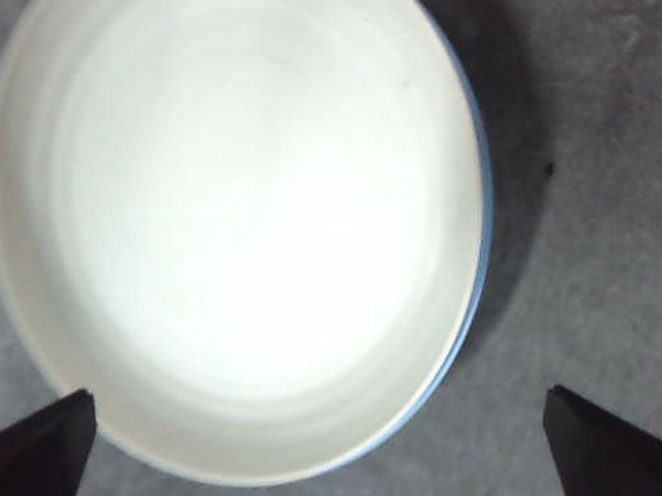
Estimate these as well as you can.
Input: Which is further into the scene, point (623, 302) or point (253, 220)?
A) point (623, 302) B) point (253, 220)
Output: B)
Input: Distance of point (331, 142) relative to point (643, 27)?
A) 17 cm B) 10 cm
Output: B)
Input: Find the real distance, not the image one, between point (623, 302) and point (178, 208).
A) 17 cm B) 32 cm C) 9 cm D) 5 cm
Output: A)
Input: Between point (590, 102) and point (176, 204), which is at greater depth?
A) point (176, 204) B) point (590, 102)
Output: A)
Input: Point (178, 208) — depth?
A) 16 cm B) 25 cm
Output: B)
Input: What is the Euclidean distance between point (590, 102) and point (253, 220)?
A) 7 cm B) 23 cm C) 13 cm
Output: C)
